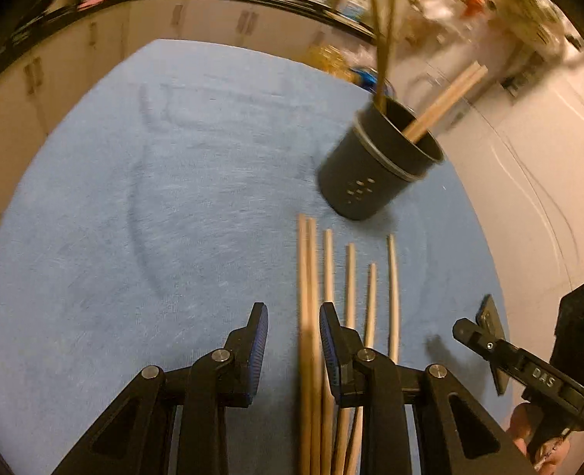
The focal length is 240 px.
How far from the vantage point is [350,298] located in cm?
17.8

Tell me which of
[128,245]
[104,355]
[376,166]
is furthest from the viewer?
[376,166]

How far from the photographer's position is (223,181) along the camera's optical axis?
0.19m

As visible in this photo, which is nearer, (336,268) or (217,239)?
(217,239)

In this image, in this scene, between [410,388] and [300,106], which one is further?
[300,106]

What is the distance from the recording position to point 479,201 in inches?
19.29

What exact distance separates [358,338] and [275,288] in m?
0.09

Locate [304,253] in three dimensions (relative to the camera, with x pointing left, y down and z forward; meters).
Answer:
(-0.009, 0.012, 0.183)

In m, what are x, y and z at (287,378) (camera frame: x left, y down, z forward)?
(0.003, 0.091, 0.134)

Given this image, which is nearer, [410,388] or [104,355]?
[410,388]

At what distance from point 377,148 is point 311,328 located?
0.453 ft

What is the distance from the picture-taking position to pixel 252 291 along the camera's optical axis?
155 millimetres

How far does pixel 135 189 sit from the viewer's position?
0.15 meters

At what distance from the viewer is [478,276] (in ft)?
0.94

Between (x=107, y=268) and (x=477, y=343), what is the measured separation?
0.28 m

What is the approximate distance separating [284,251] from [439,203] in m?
0.29

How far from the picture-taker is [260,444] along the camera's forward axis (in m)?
0.10

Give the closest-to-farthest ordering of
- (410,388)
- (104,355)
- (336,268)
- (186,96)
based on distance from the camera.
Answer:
(410,388), (104,355), (336,268), (186,96)

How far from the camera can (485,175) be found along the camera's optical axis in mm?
468

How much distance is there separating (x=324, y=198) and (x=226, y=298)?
0.13 m

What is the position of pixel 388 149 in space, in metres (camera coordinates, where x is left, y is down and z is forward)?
(-0.070, -0.065, 0.155)

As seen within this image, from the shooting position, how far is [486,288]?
283 millimetres
